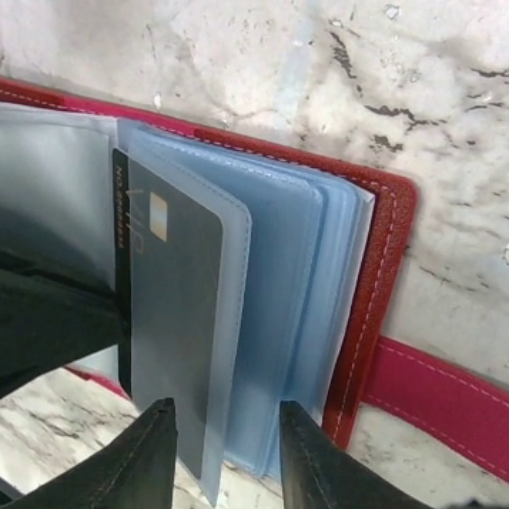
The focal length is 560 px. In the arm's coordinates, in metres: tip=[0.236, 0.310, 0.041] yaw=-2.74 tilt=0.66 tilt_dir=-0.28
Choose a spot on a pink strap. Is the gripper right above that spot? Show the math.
Pink strap: at (464, 411)
Spot straight below the gripper: (227, 412)
Error right in the image: about 0.055 m
Error up in the image: about 0.005 m
Image right, in the arm's axes = (cos(yaw), sin(yaw)) = (cos(-2.74), sin(-2.74)) = (-0.920, -0.391)
Image up, in the arm's axes = (-sin(yaw), cos(yaw)) = (0.391, -0.920)
Move = error right * image right + error up * image up = 0.055 * (-0.920, -0.391) + 0.005 * (0.391, -0.920) = (-0.049, -0.026) m
Target = tip + move = (0.236, 0.310) + (-0.049, -0.026) = (0.187, 0.284) m
Distance to move = sqrt((-0.049)^2 + (-0.026)^2) = 0.055 m
Lined up (within 0.02 m)? 0.055 >= 0.02, so no
